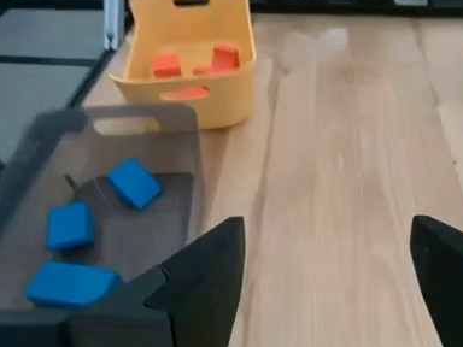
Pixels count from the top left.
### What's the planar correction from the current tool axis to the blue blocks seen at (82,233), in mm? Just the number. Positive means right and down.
-175, 105

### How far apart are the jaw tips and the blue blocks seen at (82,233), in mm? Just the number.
269

